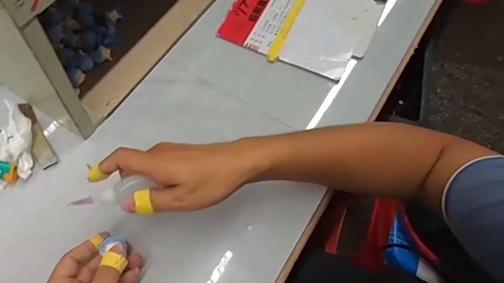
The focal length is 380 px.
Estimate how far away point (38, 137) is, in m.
0.527
